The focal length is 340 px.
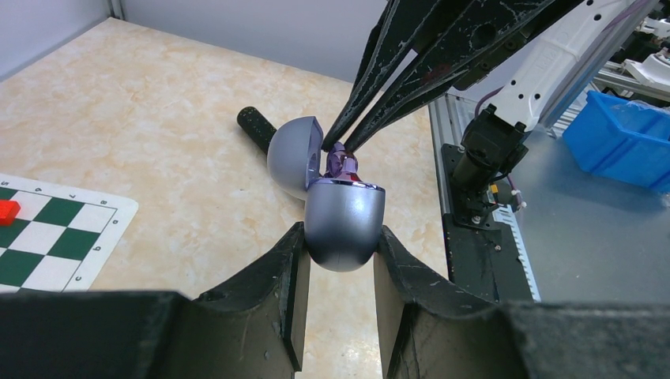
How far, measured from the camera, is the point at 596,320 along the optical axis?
0.108 feet

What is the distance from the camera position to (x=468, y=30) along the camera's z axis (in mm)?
125

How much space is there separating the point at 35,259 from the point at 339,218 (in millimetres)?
409

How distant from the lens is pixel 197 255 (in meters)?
0.401

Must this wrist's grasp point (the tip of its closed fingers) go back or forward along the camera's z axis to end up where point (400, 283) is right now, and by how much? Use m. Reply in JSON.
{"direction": "back", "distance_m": 0.066}

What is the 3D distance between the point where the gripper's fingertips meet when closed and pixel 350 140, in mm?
42

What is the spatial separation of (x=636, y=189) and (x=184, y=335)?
37.06 inches

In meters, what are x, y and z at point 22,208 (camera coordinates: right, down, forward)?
(-0.365, 0.022, 0.387)

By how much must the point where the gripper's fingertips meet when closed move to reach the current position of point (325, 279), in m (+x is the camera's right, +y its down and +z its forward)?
(-0.019, 0.091, 0.270)

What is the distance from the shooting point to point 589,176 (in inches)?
28.05

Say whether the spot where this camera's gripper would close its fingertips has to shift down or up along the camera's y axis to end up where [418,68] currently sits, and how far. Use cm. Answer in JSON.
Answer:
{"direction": "up", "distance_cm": 6.7}

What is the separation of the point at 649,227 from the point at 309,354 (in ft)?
2.253

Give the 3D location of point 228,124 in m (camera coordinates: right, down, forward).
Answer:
(-0.186, -0.109, 0.569)

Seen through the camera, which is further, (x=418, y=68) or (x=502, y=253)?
(x=502, y=253)

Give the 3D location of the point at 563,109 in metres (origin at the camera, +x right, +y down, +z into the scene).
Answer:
(0.518, -0.186, 0.784)

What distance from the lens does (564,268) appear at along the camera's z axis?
519mm

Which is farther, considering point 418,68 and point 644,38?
point 644,38

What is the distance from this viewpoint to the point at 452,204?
0.549 meters

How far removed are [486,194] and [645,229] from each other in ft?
1.096

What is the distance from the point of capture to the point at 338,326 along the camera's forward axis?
383 millimetres

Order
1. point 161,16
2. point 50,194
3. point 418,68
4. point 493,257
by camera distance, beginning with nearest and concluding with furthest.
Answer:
point 418,68 < point 50,194 < point 493,257 < point 161,16

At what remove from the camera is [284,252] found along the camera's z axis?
10.5 cm

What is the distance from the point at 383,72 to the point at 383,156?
470mm

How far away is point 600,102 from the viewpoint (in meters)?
0.698

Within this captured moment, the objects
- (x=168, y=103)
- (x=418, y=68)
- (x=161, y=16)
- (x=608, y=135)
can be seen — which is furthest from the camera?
(x=161, y=16)

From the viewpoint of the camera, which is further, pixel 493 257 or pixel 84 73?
pixel 84 73

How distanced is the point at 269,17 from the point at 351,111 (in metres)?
0.697
